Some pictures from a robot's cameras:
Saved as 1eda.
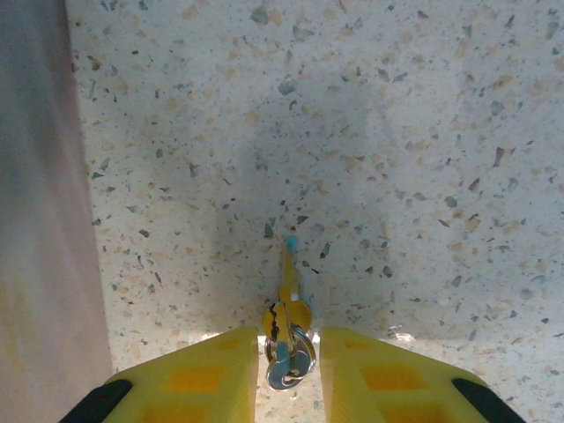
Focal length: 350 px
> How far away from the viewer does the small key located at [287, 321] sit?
~94 millimeters
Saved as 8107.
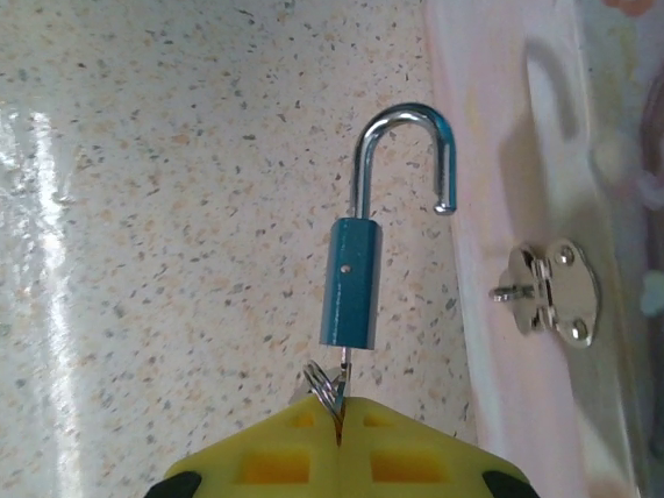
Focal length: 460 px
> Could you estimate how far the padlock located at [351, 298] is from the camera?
~84 millimeters
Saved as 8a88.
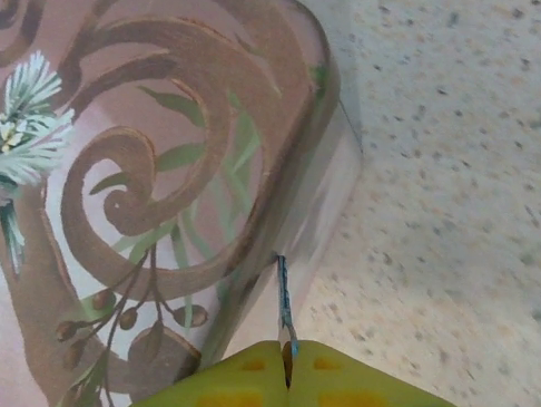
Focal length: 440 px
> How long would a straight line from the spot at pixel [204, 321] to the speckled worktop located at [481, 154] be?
~109 millimeters
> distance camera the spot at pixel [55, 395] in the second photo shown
~154 millimeters
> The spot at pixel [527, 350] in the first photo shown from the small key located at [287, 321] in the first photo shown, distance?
~69 millimeters
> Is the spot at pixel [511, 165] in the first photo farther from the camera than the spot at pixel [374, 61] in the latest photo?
No
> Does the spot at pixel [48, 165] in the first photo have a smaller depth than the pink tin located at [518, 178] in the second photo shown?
Yes
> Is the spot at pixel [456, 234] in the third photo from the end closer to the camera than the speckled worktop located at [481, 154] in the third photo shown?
Yes
